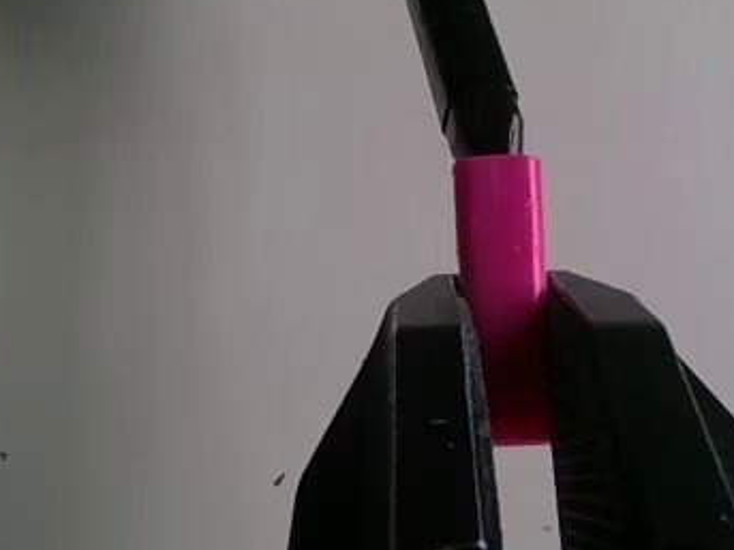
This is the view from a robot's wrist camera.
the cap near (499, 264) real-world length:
32 mm.
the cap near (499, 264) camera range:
92 mm.
